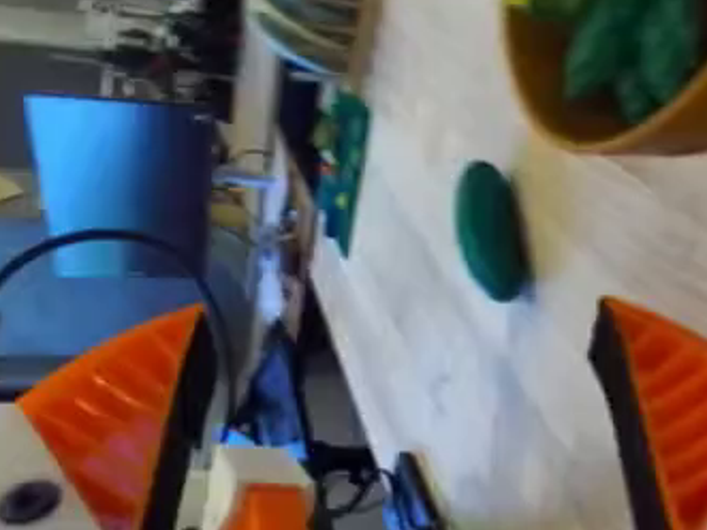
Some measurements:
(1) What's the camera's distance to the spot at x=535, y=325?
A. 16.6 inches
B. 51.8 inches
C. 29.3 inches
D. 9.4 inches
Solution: A
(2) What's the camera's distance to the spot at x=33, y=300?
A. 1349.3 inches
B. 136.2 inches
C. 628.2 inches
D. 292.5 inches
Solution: B
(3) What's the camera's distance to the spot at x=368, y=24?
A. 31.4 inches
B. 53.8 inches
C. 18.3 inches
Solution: A
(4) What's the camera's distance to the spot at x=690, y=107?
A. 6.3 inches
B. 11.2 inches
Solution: A
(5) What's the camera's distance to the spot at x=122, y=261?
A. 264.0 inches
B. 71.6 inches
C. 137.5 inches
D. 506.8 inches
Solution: B
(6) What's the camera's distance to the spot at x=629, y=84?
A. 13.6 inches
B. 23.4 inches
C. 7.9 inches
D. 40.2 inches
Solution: C
